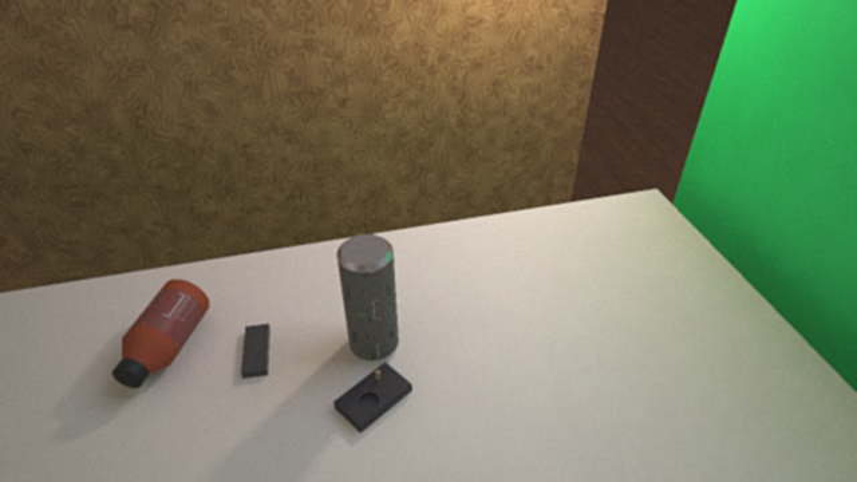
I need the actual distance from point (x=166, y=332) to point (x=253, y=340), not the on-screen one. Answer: 86 mm
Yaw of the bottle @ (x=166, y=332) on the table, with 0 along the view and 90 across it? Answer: 12°
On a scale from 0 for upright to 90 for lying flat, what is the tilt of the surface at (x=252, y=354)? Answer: 90°
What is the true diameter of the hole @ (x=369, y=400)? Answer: 19 mm
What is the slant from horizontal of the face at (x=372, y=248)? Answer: 0°
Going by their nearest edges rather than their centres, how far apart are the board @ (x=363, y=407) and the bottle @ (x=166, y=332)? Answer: 173 mm
